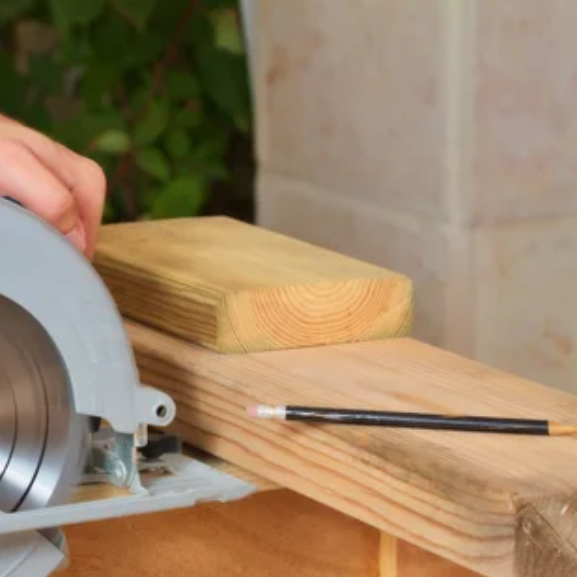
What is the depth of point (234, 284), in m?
1.919
